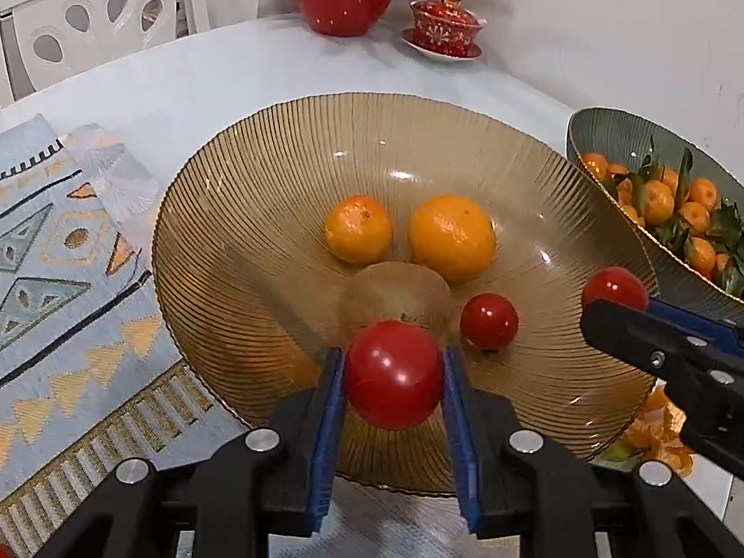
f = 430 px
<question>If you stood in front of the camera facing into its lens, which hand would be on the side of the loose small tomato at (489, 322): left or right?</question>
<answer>Left</answer>
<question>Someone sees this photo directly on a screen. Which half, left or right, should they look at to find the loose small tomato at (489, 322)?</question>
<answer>Right</answer>
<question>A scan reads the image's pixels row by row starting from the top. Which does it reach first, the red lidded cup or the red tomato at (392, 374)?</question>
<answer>The red lidded cup</answer>
